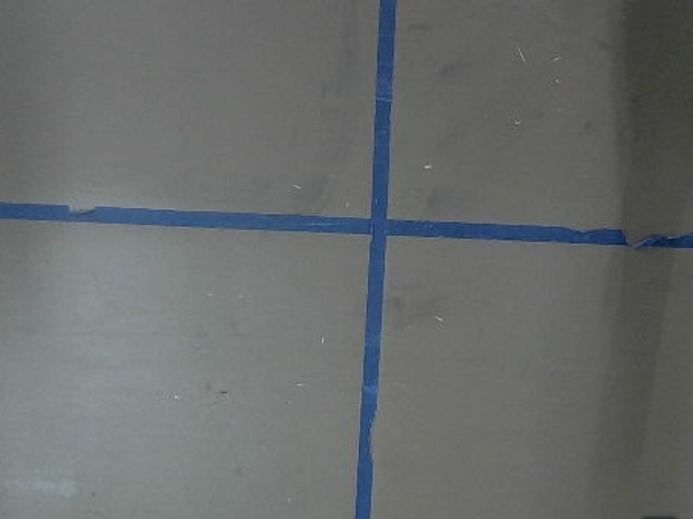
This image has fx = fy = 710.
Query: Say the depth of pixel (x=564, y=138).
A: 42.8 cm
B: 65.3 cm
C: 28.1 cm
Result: A
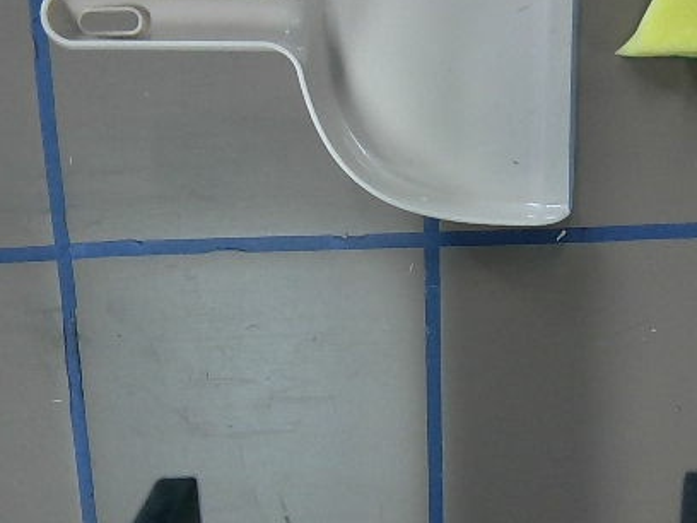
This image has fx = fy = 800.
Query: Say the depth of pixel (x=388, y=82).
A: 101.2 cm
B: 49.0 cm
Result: B
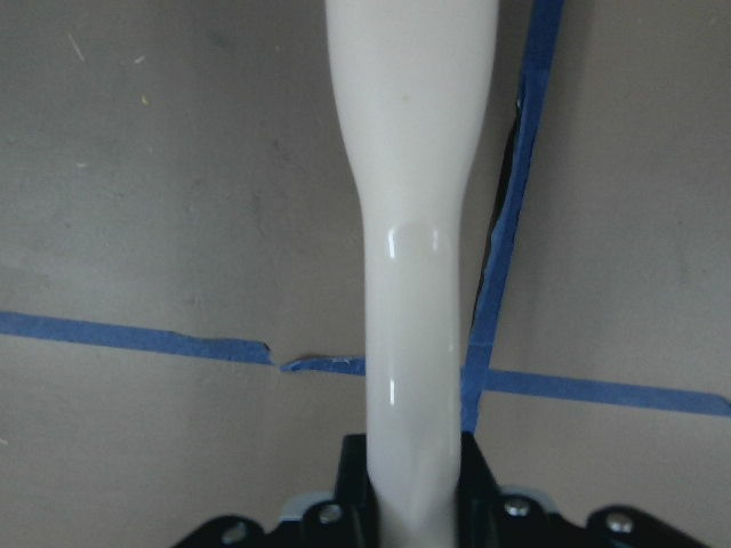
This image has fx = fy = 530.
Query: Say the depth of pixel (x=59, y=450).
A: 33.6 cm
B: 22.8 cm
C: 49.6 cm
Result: B
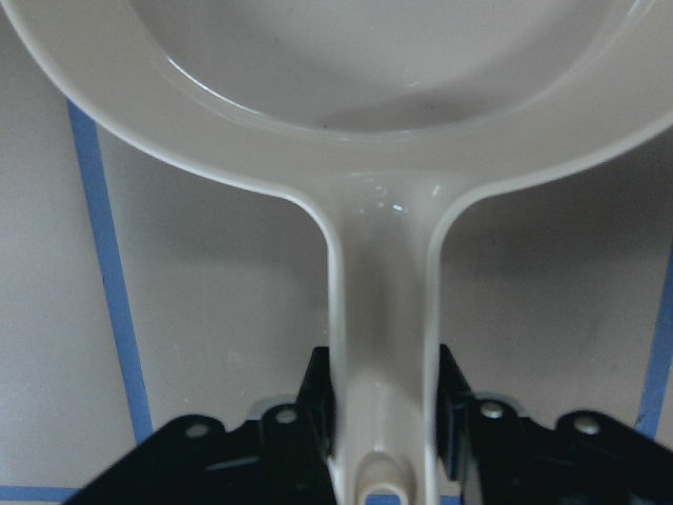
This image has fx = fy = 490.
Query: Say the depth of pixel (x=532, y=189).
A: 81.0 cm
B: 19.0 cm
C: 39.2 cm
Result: B
